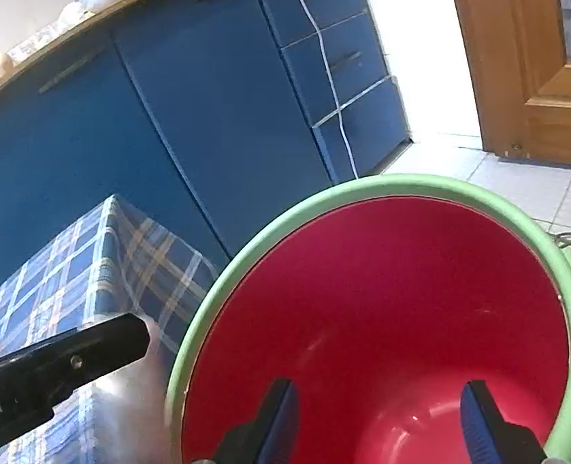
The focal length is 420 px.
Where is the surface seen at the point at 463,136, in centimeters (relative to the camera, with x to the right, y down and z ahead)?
(57.2, -32.9, 126.8)

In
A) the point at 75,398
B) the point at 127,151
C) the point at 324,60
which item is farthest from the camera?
the point at 324,60

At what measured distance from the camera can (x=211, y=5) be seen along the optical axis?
85.8cm

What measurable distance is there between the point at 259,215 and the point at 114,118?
457 millimetres

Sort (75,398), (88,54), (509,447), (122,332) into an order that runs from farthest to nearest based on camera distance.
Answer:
1. (88,54)
2. (75,398)
3. (122,332)
4. (509,447)

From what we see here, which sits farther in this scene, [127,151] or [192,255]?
[127,151]

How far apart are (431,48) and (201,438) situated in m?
1.24

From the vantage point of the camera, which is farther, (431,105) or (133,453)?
(431,105)

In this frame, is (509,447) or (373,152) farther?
(373,152)

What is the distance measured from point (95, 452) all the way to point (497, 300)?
10.54 inches

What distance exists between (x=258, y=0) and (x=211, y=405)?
0.96 m

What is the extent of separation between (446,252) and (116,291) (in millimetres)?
263

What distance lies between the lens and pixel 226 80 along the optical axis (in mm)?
933

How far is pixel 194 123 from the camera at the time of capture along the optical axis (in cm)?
91.1

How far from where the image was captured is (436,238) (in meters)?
0.26

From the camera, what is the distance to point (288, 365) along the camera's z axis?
323 mm

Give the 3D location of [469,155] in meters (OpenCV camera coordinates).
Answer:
(0.577, -0.258, 1.238)

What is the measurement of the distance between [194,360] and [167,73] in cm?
73.9

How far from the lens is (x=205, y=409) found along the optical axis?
25.8 cm

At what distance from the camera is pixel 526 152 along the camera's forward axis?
1.06m

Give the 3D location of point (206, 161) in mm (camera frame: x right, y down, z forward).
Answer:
(-186, -164, 951)

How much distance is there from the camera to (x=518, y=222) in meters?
0.19

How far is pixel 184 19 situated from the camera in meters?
0.82
